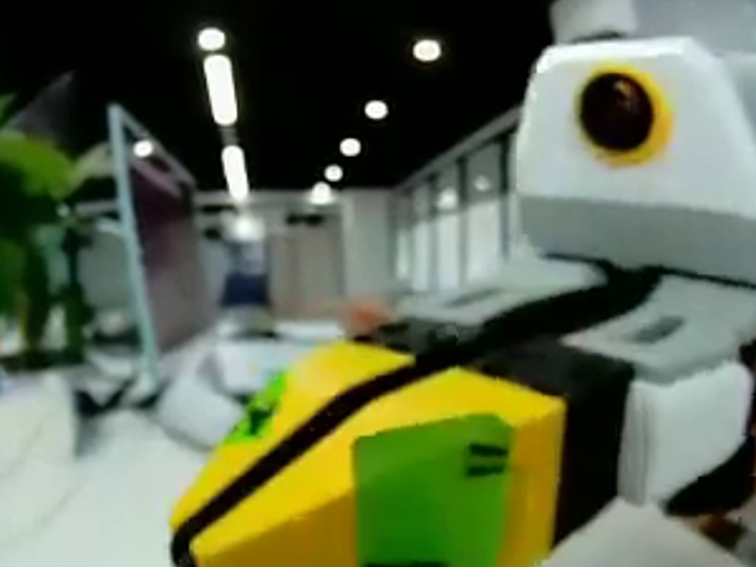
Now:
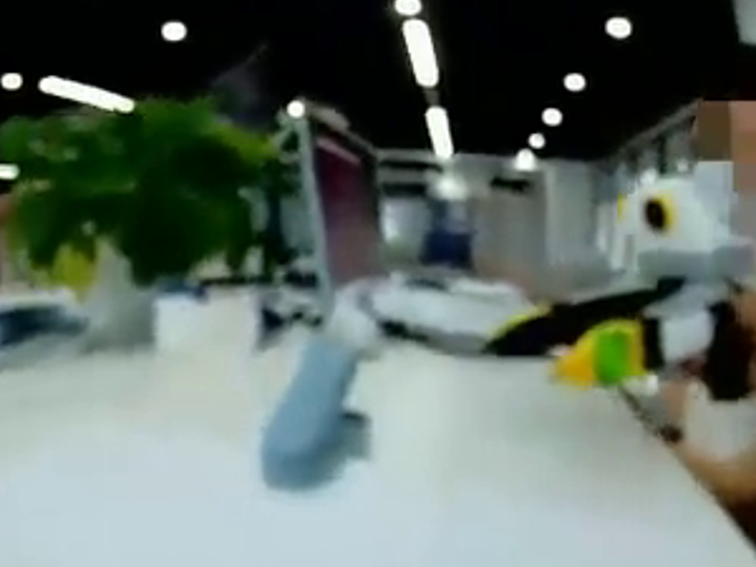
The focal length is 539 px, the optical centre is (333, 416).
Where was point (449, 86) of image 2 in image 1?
[247, 124]
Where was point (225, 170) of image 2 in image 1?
[13, 202]
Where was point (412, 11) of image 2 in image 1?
[215, 45]
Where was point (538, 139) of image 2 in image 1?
[335, 171]
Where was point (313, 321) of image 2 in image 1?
[143, 402]
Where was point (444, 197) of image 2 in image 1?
[240, 239]
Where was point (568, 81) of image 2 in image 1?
[369, 110]
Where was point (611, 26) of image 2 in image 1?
[418, 49]
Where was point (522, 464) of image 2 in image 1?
out of view
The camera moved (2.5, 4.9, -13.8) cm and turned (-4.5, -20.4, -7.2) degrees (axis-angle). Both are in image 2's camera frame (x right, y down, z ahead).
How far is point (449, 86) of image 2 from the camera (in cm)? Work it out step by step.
Match in image 1: (247, 124)
Lens distortion: too large to triangulate
Depth by eye: about 452.0 cm
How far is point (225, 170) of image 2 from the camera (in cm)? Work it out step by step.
Match in image 1: (13, 202)
Lens distortion: too large to triangulate
Depth by eye: about 50.6 cm
